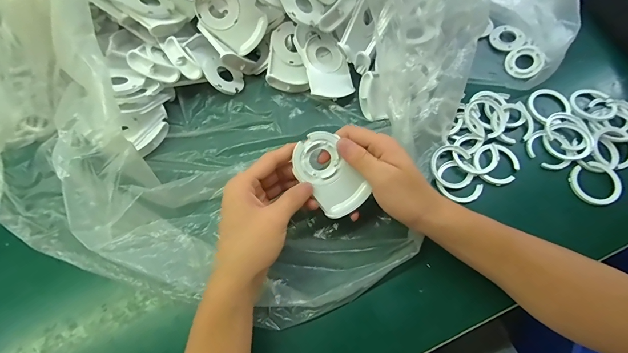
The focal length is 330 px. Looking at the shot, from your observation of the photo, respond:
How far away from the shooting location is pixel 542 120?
41.4cm

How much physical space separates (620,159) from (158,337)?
0.543 meters

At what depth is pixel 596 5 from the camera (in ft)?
1.553

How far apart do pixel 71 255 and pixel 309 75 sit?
32.8cm

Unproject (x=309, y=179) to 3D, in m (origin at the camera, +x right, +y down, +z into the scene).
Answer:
(-0.005, 0.002, 0.321)

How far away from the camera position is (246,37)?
416 millimetres

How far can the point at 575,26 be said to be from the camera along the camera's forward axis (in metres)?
0.418

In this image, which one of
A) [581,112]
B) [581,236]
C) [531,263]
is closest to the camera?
[531,263]

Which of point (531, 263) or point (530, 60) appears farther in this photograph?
point (530, 60)

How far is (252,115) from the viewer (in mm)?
418

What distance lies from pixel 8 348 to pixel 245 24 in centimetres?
42.1

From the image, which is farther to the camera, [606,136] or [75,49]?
[606,136]

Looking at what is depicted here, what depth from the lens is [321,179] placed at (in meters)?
0.324

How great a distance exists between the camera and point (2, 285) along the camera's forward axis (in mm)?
340

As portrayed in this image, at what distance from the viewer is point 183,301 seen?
0.330 meters

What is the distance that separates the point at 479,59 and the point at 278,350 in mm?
440

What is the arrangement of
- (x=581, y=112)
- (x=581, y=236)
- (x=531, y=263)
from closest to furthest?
(x=531, y=263)
(x=581, y=236)
(x=581, y=112)

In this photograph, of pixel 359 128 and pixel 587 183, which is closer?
pixel 359 128

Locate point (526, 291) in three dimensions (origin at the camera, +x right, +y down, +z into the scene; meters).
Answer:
(0.191, 0.103, 0.299)

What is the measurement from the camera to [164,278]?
31.5cm

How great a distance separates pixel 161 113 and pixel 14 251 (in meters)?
0.210

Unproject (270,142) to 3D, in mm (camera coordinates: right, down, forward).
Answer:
(-52, -41, 399)

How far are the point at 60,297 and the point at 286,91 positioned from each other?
1.093ft
